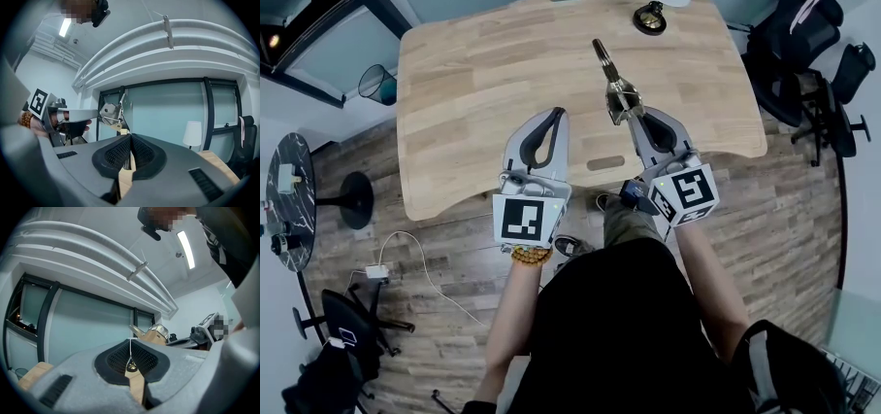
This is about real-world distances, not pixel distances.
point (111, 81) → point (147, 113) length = 40 in
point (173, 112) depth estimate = 36 in
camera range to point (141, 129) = 45 in
